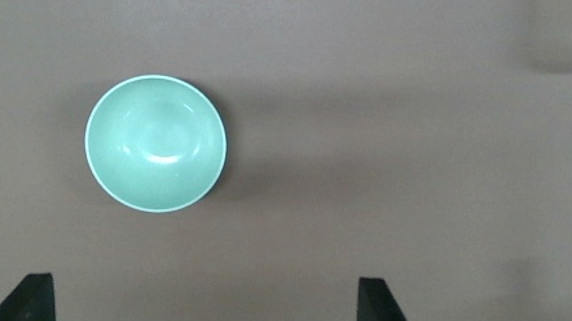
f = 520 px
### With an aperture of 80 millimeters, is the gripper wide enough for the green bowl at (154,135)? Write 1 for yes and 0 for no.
0

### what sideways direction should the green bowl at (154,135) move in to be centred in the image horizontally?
right

